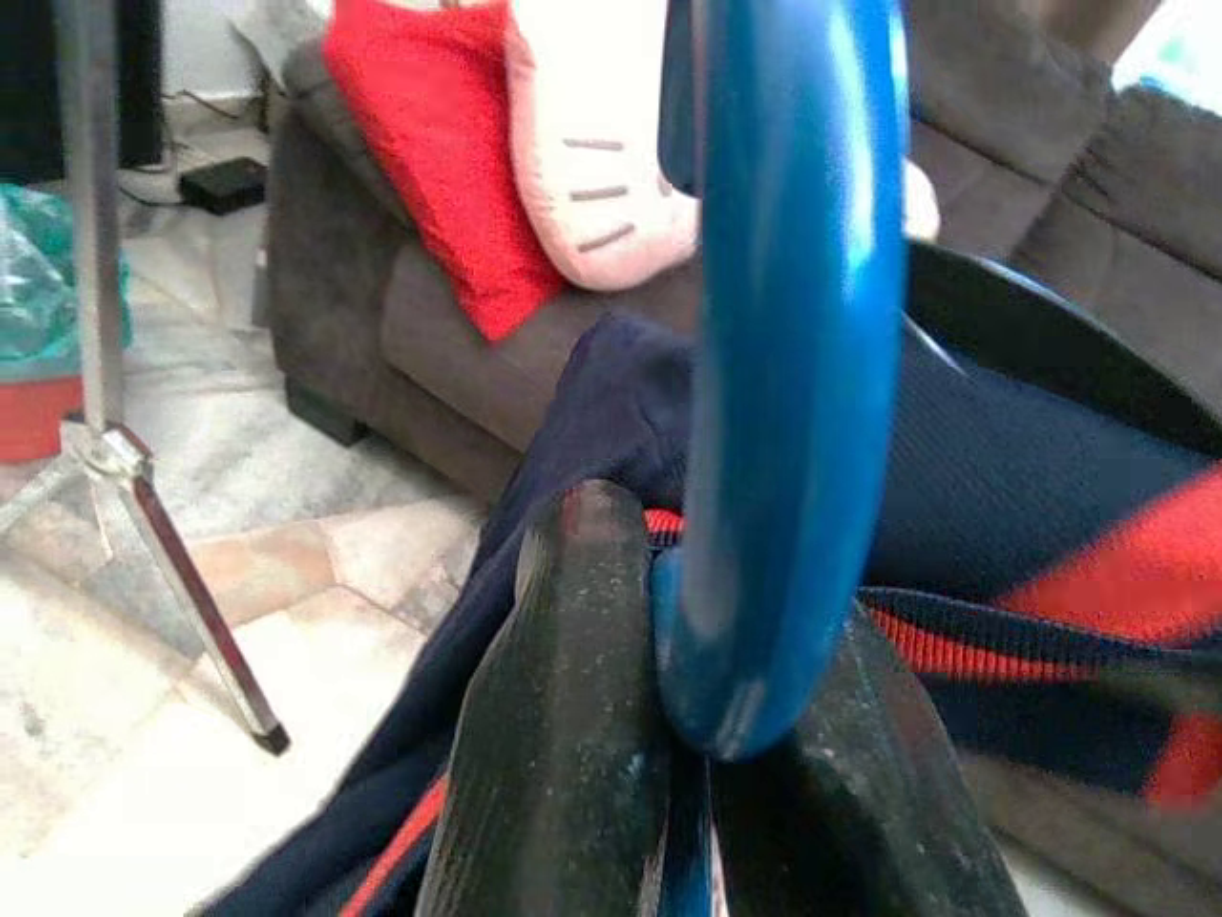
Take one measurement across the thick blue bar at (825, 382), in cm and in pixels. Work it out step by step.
Physical span ≈ 1.2 cm
Edge pixels: (698, 373), (896, 387)
Span in the image = √((896 − 698)² + (387 − 373)²) = 198 px
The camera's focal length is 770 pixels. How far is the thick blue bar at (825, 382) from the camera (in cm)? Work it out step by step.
Distance = focal length × physical span ÷ span in the image = 770 × 1.2 ÷ 198 = 4.7 cm
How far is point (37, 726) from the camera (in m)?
0.712
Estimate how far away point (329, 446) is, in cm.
108.4
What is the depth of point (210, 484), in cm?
96.4
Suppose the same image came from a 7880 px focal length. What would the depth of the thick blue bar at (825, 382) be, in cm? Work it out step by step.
Distance = focal length × physical span ÷ span in the image = 7880 × 1.2 ÷ 198 = 47.8 cm
